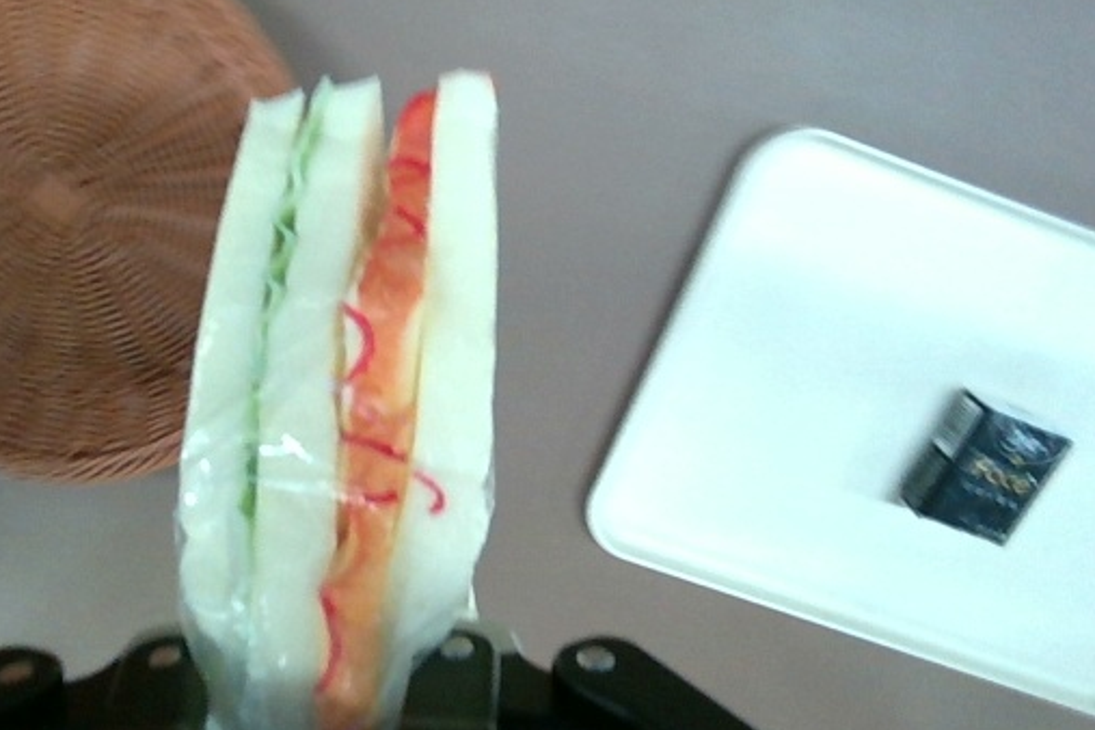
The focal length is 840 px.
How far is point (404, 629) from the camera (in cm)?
11.2
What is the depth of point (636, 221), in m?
0.446
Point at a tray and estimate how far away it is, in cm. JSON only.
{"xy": [830, 400], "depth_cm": 46.9}
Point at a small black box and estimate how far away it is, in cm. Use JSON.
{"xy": [983, 463], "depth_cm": 44.7}
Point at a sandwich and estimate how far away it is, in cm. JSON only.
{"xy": [335, 463], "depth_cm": 11.6}
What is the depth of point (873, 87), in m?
0.420
